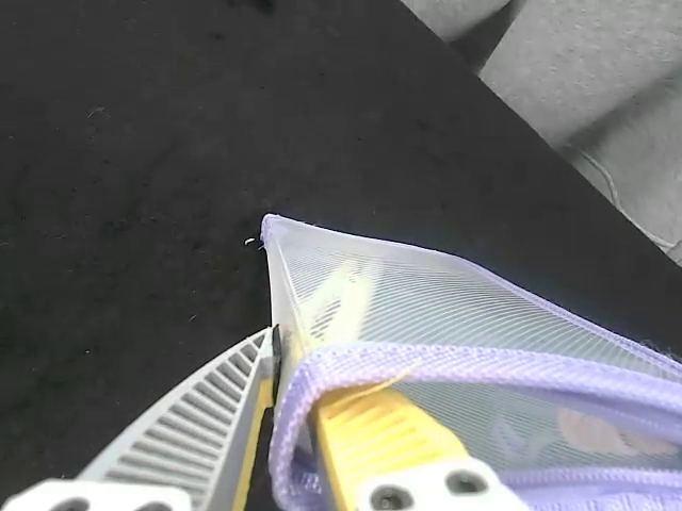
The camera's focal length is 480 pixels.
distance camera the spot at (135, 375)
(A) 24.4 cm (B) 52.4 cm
A
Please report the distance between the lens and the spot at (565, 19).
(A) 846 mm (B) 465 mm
B
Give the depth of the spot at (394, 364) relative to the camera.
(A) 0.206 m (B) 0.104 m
B
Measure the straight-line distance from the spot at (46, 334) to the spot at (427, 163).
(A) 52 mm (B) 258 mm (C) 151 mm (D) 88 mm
B
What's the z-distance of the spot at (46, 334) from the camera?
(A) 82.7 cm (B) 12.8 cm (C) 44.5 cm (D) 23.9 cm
D
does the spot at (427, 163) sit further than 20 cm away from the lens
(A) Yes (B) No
A
